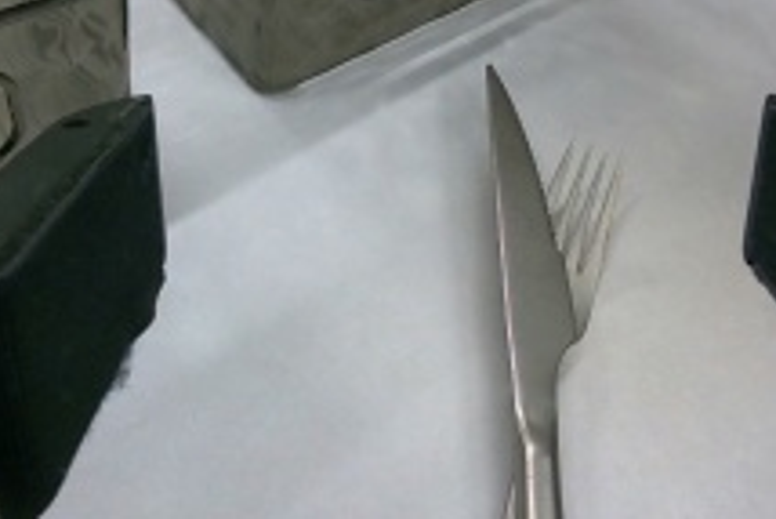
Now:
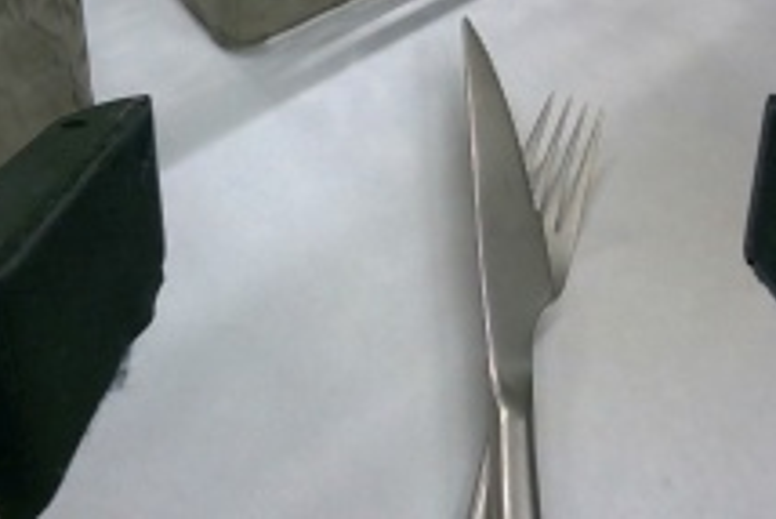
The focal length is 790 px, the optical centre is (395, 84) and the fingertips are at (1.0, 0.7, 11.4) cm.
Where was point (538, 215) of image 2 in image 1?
[560, 257]
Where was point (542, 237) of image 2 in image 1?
[564, 277]
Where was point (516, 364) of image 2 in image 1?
[541, 403]
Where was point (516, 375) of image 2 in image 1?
[541, 414]
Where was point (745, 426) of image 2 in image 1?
[767, 469]
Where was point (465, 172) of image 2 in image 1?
[490, 213]
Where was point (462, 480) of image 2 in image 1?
[487, 515]
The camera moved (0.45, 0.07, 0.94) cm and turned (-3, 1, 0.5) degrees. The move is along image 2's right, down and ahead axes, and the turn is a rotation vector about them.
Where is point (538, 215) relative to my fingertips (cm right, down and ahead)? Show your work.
Same point in image 1: (560, 257)
Lens distortion: small
With the camera's turn undone = (560, 257) rotated by (3, -1, -0.5) degrees = (545, 212)
Disparity in x = 545 - 538 = 7 px, too small to triangulate
Depth by eye ≈ 22.4 cm
Right of the camera = (x - centre x) * depth / focal length = (538 - 395) * 22.4 / 790 = 4.1 cm
Down from the camera = (y - centre y) * depth / focal length = (215 - 84) * 22.4 / 790 = 3.7 cm
From the fingertips = (right, down, depth) - fingertips = (4.1, 3.7, 22.4) - (1.0, 0.7, 11.4) = (3.1, 3.0, 11.0) cm
Between the fingers? no
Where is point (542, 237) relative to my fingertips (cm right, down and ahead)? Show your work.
Same point in image 1: (564, 277)
Lens distortion: small
With the camera's turn undone = (564, 277) rotated by (3, -1, -0.5) degrees = (549, 232)
Disparity in x = 549 - 542 = 7 px, too small to triangulate
Depth by eye ≈ 22.0 cm
Right of the camera = (x - centre x) * depth / focal length = (542 - 395) * 22.0 / 790 = 4.1 cm
Down from the camera = (y - centre y) * depth / focal length = (237 - 84) * 22.0 / 790 = 4.3 cm
From the fingertips = (right, down, depth) - fingertips = (4.1, 4.3, 22.0) - (1.0, 0.7, 11.4) = (3.1, 3.6, 10.6) cm
Between the fingers? no
